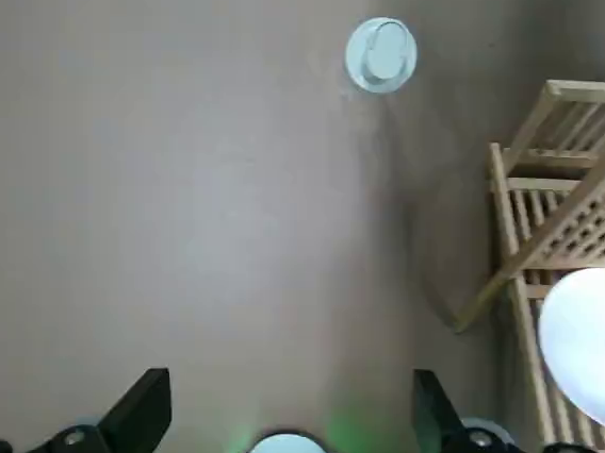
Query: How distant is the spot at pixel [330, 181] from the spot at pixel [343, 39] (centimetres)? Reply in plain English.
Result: approx 19.1 cm
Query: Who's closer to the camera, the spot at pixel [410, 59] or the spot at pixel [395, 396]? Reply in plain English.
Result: I'd say the spot at pixel [410, 59].
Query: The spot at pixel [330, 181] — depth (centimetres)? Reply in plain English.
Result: Somewhere near 60.9 cm.
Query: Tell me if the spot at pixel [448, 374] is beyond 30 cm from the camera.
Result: Yes.
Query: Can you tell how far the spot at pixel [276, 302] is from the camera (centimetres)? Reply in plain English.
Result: Roughly 66.1 cm.
